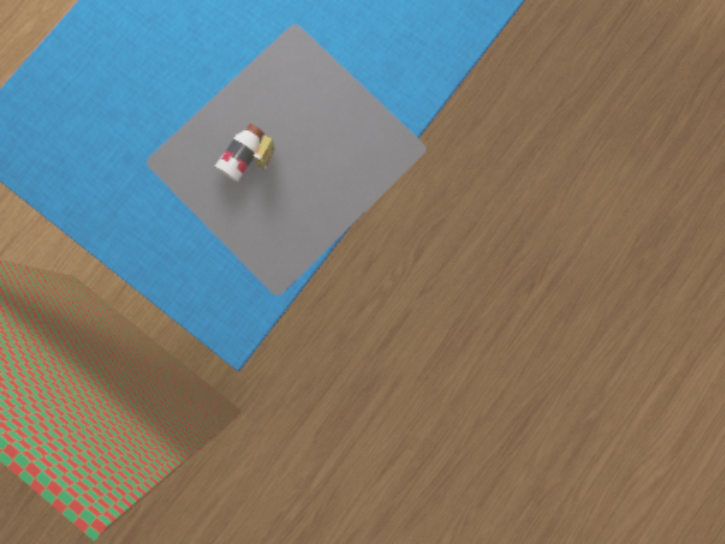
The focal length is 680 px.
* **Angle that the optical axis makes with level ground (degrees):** 84
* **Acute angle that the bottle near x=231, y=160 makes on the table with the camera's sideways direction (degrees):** 58
